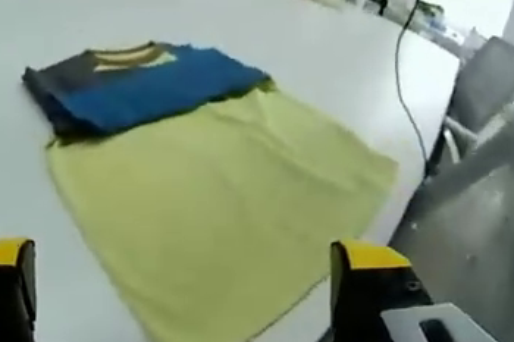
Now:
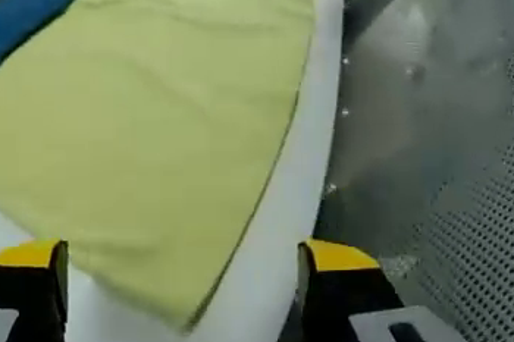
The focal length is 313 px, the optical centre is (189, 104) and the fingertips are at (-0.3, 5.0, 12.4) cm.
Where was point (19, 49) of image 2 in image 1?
[147, 125]
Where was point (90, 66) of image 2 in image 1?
[197, 169]
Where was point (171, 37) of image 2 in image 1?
[267, 170]
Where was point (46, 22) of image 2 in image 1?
[175, 113]
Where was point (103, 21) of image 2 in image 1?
[220, 133]
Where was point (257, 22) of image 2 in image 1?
[338, 182]
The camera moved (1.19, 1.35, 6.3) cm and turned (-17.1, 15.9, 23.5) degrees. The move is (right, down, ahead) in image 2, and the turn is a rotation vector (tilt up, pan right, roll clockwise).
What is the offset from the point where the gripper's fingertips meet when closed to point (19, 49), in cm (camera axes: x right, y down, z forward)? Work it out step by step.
Same point in image 1: (147, 125)
Lens distortion: too large to triangulate
Depth ≈ 25.3 cm
Right of the camera ≈ -15.5 cm
Down from the camera ≈ -5.0 cm
From the fingertips = (right, down, depth) − fingertips = (-15.5, -5.0, 25.3) − (-0.3, 5.0, 12.4) = (-15.2, -10.0, 12.9) cm
Between the fingers? no
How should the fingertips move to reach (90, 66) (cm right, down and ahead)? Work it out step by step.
Same point in image 1: (197, 169)
Lens distortion: too large to triangulate
Depth ≈ 23.7 cm
Right of the camera ≈ -7.8 cm
Down from the camera ≈ -3.0 cm
From the fingertips = (right, down, depth) − fingertips = (-7.8, -3.0, 23.7) − (-0.3, 5.0, 12.4) = (-7.5, -8.0, 11.3) cm
Between the fingers? no
